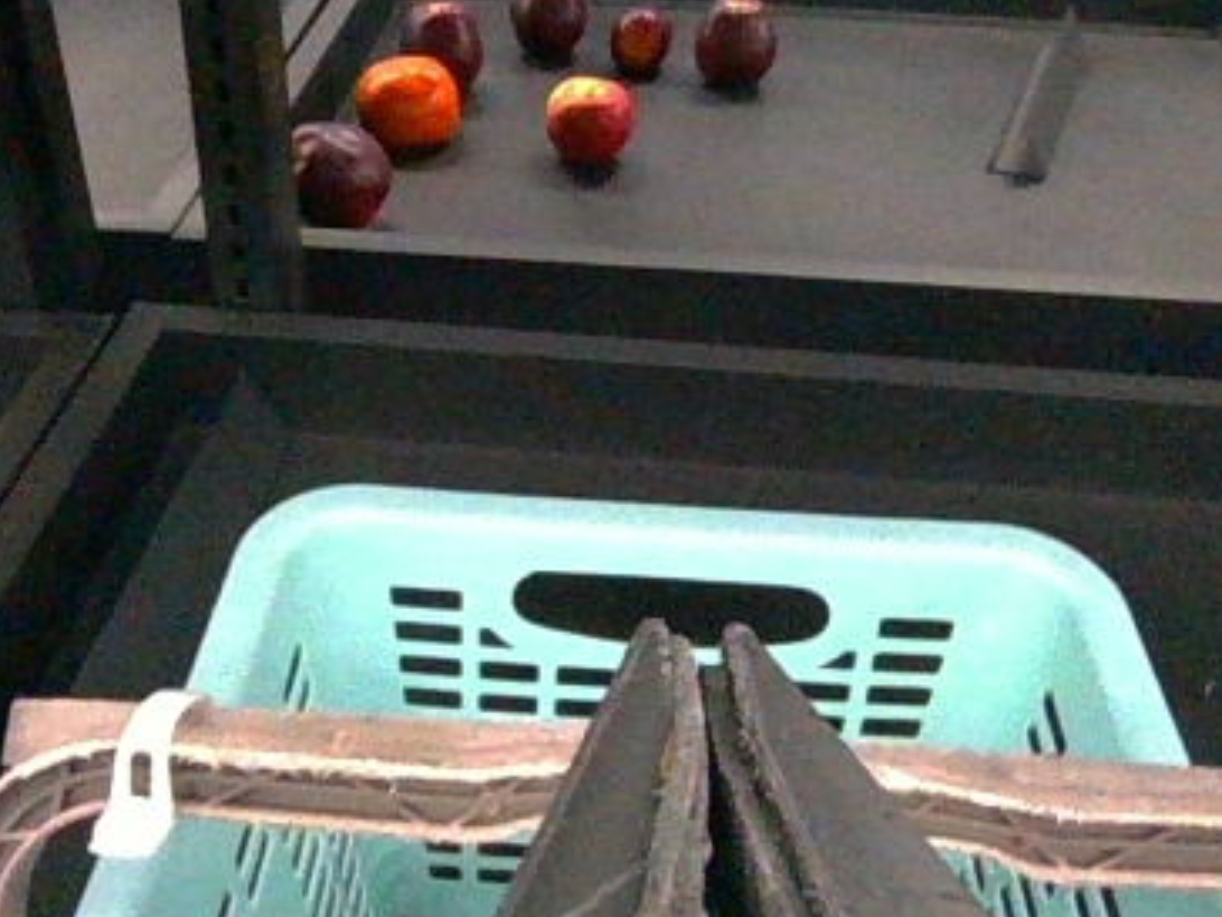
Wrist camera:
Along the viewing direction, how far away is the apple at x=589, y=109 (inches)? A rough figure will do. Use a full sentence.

Along the camera's viewing axis, the apple at x=589, y=109 is 44in out.

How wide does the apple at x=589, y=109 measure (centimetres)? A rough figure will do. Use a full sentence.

The breadth of the apple at x=589, y=109 is about 8cm.

